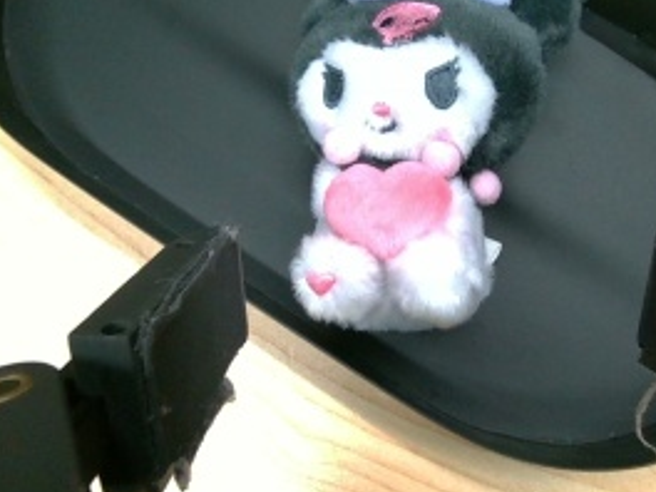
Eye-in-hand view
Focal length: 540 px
The segment joining the black oval tray at (73, 80) and pixel (68, 11) has a length of 28 mm.
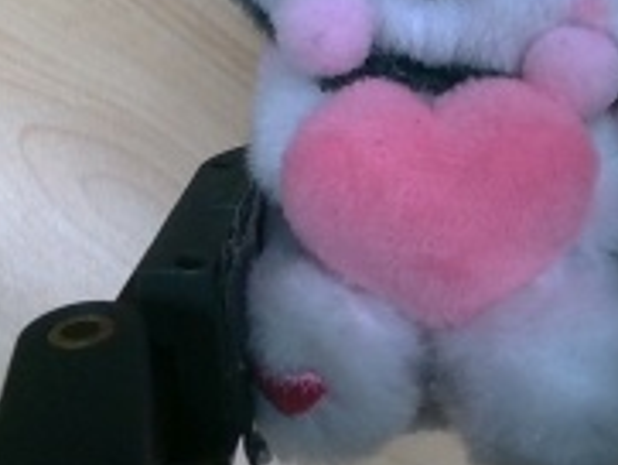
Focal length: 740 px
The segment joining pixel (244, 394) and the plush toy at (448, 135) has a length of 35 mm.
